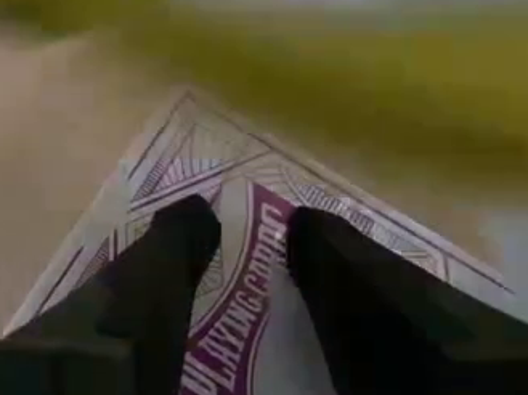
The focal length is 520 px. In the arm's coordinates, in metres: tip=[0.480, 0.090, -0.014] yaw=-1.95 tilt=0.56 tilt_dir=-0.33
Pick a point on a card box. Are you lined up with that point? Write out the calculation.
Card box: at (236, 195)
Spot straight below the gripper: (246, 230)
Gap right in the picture ≈ -0.002 m
Gap up in the picture ≈ 0.008 m
Picture right, in the arm's axes = (cos(yaw), sin(yaw)) = (cos(-1.95), sin(-1.95)) = (-0.370, -0.929)
Picture up, in the arm's axes = (-sin(yaw), cos(yaw)) = (0.929, -0.370)
Move = gap right × picture right + gap up × picture up = -0.002 × (-0.370, -0.929) + 0.008 × (0.929, -0.370) = (0.008, -0.001) m
Target = tip + move = (0.480, 0.090) + (0.008, -0.001) = (0.488, 0.089) m
Length of the move = √(0.008² + (-0.001)²) = 0.008 m
Lined up (within 0.02 m)? 0.008 < 0.02, so yes
